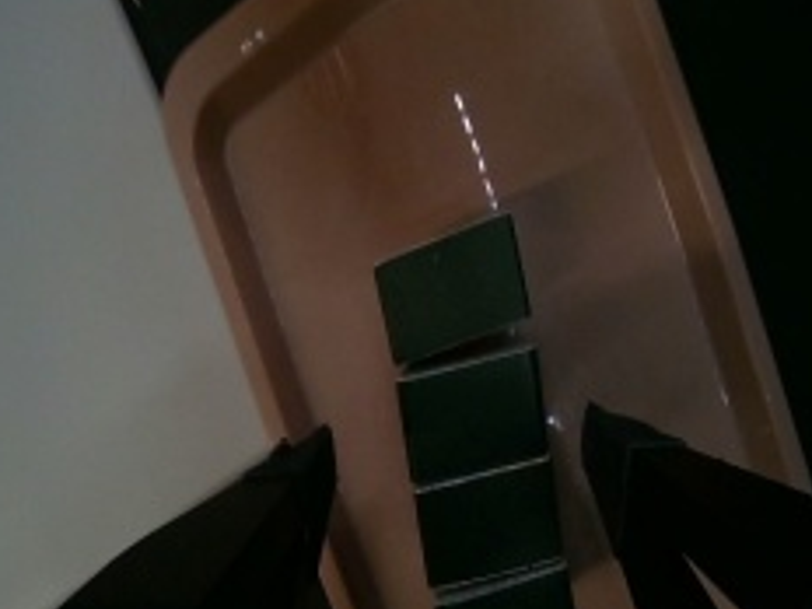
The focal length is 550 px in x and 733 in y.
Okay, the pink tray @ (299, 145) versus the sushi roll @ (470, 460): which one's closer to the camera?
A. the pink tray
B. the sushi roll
B.
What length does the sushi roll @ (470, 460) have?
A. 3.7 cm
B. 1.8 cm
A.
